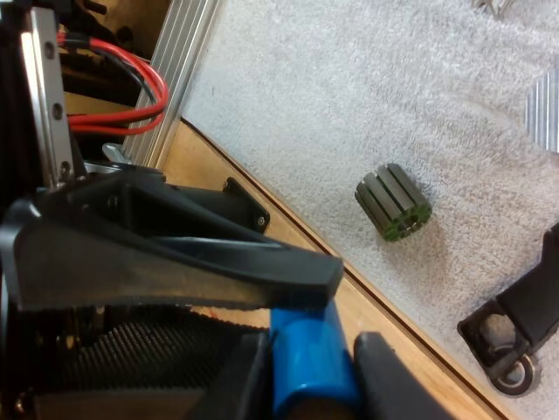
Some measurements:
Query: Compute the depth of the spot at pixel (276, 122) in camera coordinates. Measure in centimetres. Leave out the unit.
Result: 51.1
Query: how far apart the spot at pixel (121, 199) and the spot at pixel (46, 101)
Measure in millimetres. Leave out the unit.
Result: 33
